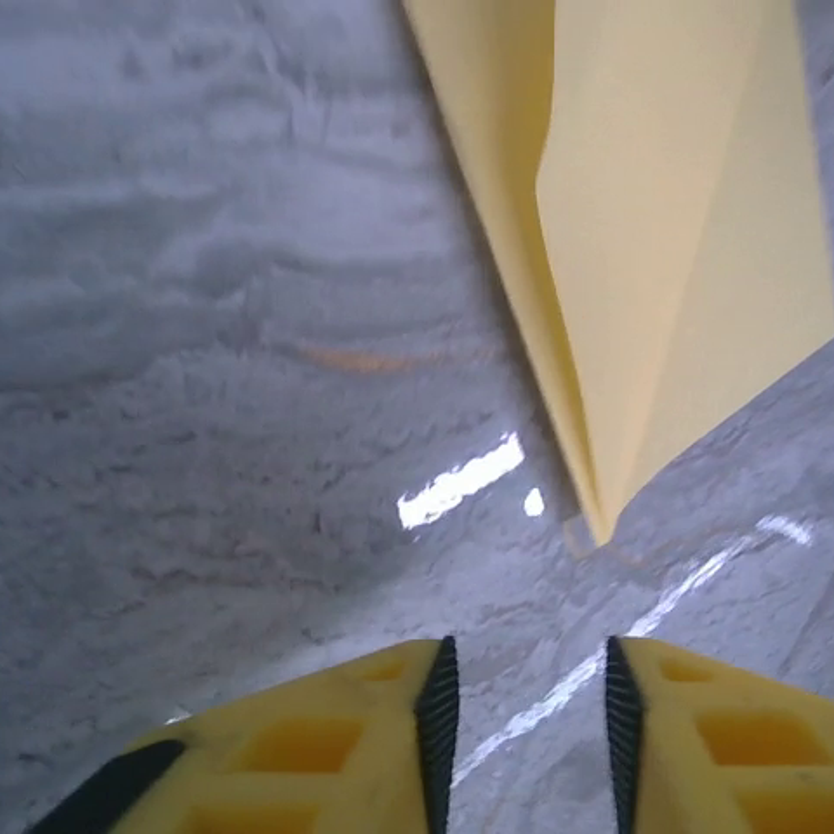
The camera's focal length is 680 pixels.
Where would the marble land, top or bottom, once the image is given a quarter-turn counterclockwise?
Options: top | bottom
bottom
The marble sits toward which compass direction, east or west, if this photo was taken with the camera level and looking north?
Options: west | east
west
